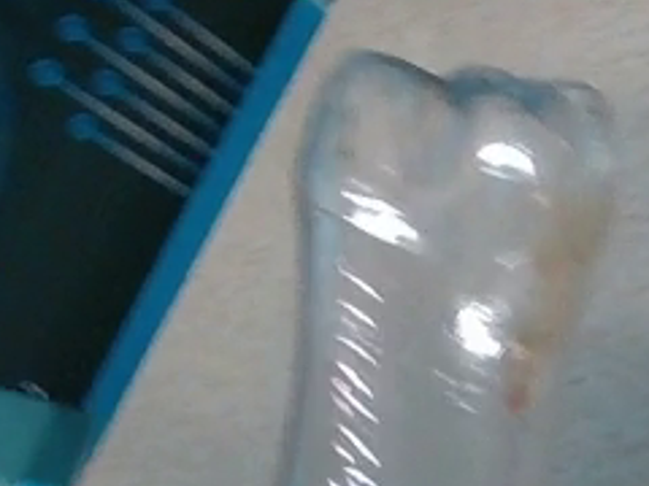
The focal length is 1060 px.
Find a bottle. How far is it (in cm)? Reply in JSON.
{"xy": [455, 195], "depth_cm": 19.7}
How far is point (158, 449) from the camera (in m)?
0.651
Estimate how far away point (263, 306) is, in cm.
64.7
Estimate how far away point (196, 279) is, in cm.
71.9
